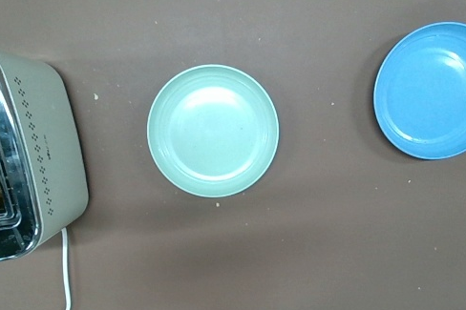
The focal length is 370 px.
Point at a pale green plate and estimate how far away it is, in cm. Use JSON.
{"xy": [212, 130], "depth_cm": 57.3}
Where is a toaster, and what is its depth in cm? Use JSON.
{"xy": [49, 147], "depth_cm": 46.9}
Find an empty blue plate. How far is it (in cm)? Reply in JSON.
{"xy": [439, 90], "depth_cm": 55.8}
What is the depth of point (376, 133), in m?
0.579
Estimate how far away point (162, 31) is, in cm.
54.9
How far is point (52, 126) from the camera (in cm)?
48.7
